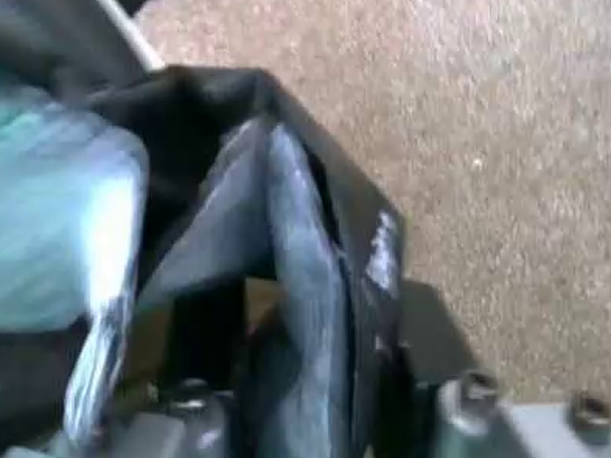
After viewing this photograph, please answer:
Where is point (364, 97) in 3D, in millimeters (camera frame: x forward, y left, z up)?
(353, -38, 66)

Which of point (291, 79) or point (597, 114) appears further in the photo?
point (291, 79)

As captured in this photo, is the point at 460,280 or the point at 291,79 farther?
the point at 291,79

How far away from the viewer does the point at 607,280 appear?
0.815ft

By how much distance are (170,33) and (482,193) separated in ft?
1.141

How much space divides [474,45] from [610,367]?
15.7 centimetres

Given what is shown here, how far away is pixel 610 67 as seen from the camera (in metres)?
0.280

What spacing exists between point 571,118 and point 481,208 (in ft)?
0.176

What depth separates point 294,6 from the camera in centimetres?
41.8

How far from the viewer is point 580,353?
241 millimetres

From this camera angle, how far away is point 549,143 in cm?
28.1

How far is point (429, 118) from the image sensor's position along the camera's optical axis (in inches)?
12.67

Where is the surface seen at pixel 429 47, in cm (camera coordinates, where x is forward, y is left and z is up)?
(33.9, -7.6, 8.5)

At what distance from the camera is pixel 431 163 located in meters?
0.311

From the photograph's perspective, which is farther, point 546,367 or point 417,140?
point 417,140

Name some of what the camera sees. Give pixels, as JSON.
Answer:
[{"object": "bag", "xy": [286, 322]}]

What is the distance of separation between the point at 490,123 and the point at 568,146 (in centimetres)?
4.1

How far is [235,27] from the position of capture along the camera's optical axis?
0.454 meters
